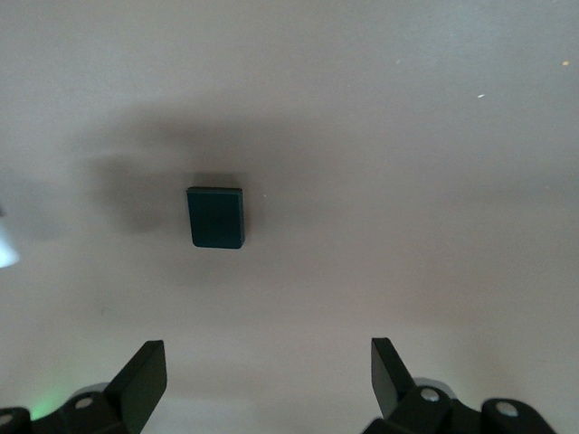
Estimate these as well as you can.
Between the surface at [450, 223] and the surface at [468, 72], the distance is 17.7 cm.
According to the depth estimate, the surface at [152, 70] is 41.7 cm from the camera.
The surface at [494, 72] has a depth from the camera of 37.1 cm.
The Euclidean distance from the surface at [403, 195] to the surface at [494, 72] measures 16.2 cm.
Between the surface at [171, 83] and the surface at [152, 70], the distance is 2.7 cm.
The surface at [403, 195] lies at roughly 43.4 cm from the camera.
